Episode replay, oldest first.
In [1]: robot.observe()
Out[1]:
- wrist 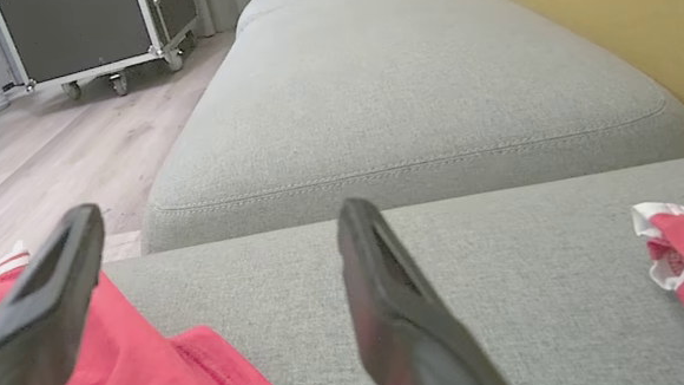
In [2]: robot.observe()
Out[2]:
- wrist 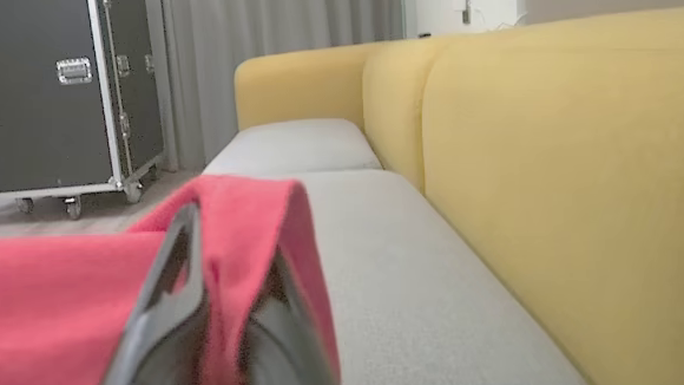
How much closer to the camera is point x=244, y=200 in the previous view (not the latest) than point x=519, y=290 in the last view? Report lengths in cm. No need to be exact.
29 centimeters.
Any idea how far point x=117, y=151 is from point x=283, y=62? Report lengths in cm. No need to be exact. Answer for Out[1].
117 centimeters.
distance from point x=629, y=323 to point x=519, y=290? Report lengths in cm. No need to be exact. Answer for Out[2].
28 centimeters.
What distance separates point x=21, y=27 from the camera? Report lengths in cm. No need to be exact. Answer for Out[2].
231 centimeters.
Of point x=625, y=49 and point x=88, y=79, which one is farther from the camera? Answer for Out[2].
Point x=88, y=79.
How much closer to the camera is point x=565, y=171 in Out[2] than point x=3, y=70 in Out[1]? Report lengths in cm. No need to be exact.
263 centimeters.
